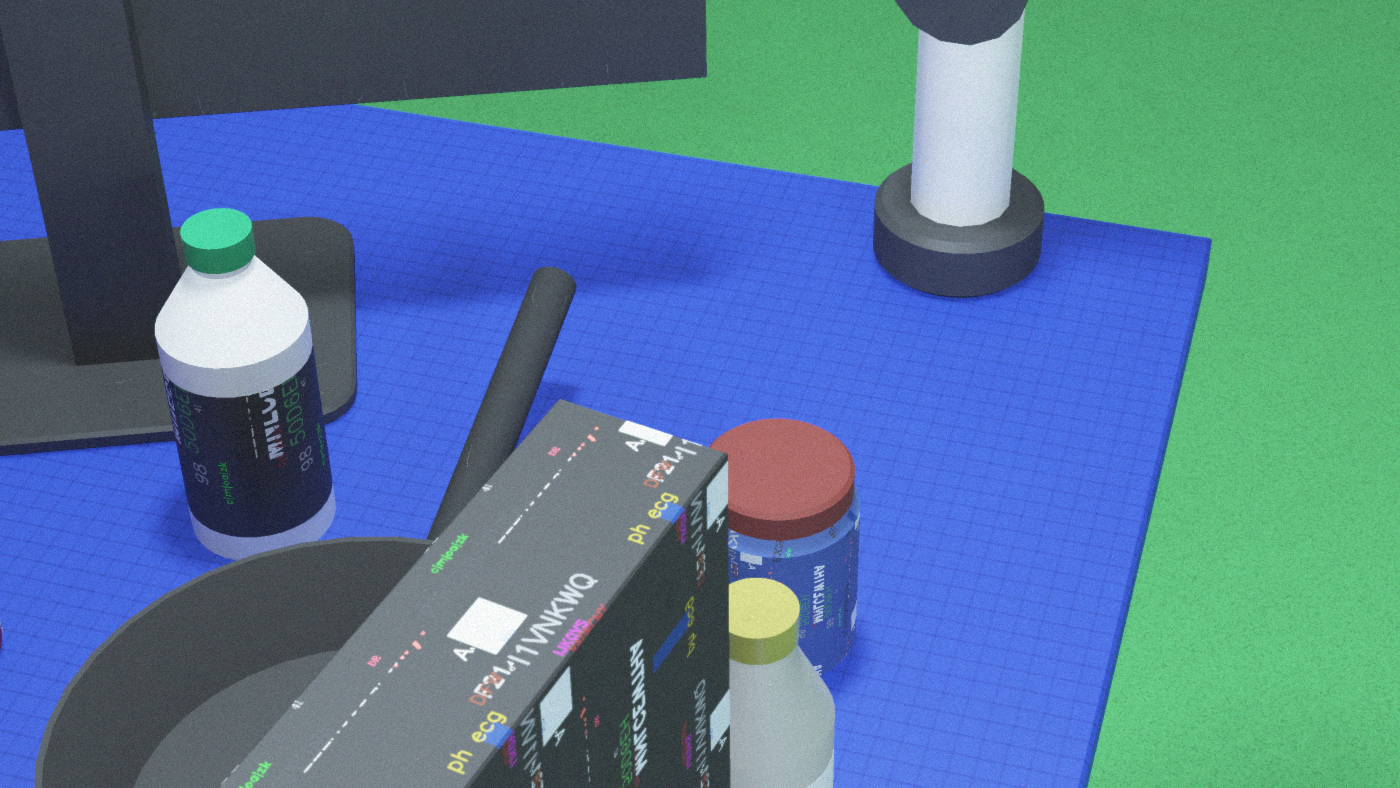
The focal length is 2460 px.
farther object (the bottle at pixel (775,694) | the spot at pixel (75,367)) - the spot at pixel (75,367)
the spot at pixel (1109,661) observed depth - 42.0 in
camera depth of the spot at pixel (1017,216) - 49.7 in
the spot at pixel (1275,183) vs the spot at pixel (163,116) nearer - the spot at pixel (163,116)
